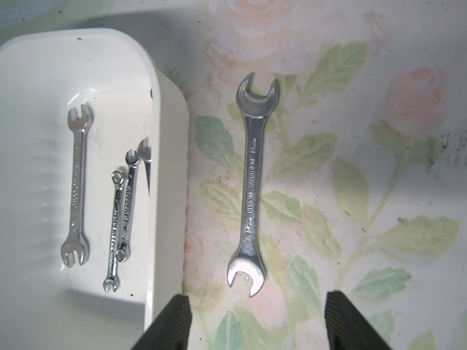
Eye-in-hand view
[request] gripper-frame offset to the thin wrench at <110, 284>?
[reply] left: 5.4 inches, down: 4.6 inches, forward: 3.9 inches
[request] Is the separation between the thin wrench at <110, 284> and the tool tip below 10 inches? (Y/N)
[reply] Y
